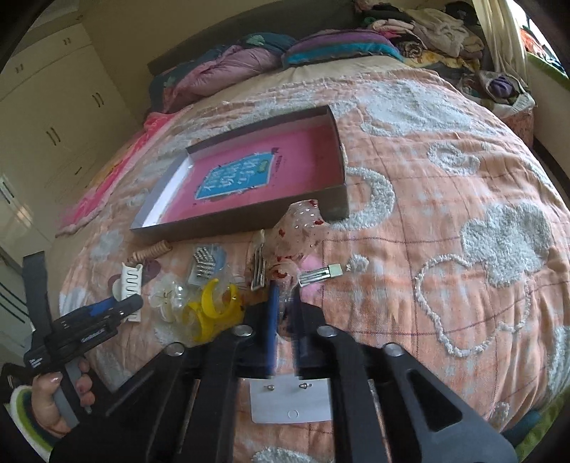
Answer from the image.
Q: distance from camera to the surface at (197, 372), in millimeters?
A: 62mm.
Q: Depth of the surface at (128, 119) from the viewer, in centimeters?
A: 204.2cm.
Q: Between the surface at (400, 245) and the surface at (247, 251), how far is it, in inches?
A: 5.8in.
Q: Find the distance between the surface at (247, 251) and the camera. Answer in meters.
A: 0.220m.
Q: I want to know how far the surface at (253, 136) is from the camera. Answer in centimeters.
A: 37.0cm.
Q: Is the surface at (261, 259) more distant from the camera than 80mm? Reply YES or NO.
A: YES.
